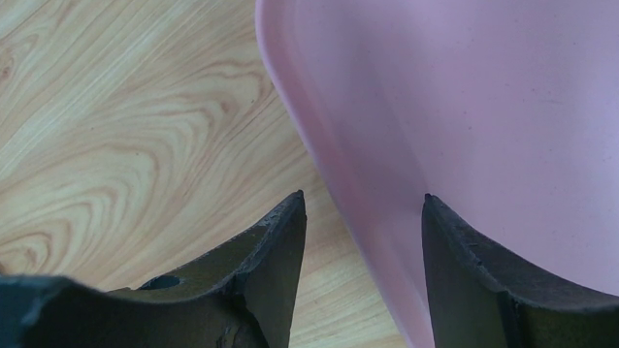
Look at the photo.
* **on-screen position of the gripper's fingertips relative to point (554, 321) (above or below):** above
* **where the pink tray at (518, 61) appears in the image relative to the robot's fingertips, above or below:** above
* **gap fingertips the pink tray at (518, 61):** 70 millimeters
